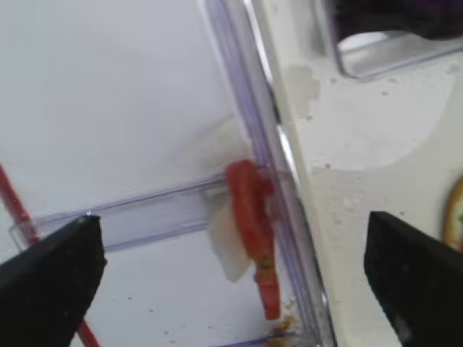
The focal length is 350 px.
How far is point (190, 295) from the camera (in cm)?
26.0
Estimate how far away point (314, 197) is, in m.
0.229
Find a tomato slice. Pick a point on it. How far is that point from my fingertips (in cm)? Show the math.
Where the fingertips would meet: pixel (235, 238), depth ≈ 12.1 cm
Tomato slice: pixel (249, 189), depth ≈ 17.4 cm
Forward = object depth − fingertip depth = 17.4 − 12.1 = 5.3 cm
Right of the fingertips ≈ 0.8 cm
Down from the fingertips ≈ -1.2 cm
Total distance = √(forward² + right² + down²) = √(5.3² + 0.8² + (-1.2)²) = 5.5 cm
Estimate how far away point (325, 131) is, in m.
0.212
